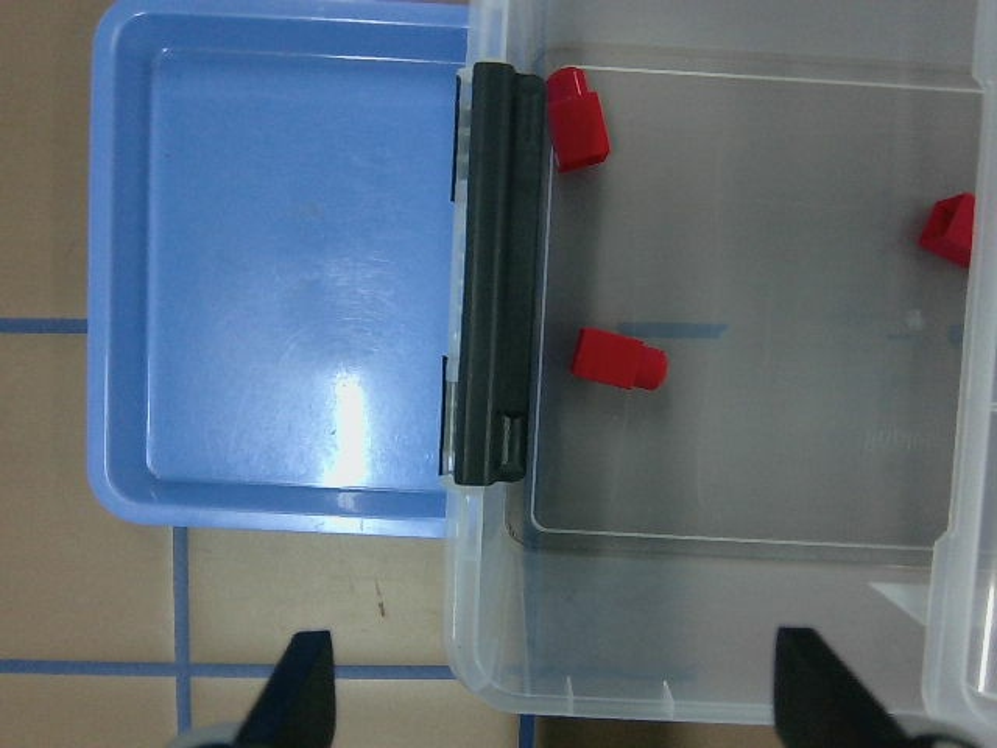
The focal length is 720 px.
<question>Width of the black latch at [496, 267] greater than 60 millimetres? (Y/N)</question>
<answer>N</answer>
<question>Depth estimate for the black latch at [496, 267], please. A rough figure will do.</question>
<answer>Around 0.31 metres.</answer>
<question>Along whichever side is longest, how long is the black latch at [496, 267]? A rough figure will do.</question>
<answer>Estimated 0.18 metres.</answer>
